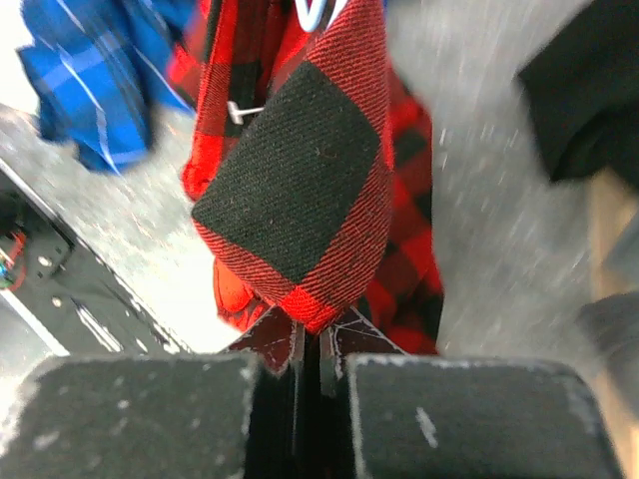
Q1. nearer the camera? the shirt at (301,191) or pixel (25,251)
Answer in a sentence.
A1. It looks like the shirt at (301,191) is nearer.

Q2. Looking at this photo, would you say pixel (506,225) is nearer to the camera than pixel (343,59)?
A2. No

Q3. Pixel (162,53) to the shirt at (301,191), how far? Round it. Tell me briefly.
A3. Best guess: 0.44 meters.

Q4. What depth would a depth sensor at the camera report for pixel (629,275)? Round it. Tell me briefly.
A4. Maybe 0.33 meters.

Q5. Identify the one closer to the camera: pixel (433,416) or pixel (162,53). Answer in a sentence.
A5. Pixel (433,416) is the nearer one.

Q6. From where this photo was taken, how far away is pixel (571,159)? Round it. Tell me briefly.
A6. Approximately 0.27 meters.

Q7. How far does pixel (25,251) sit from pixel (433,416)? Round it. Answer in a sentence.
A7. The distance is about 0.59 meters.

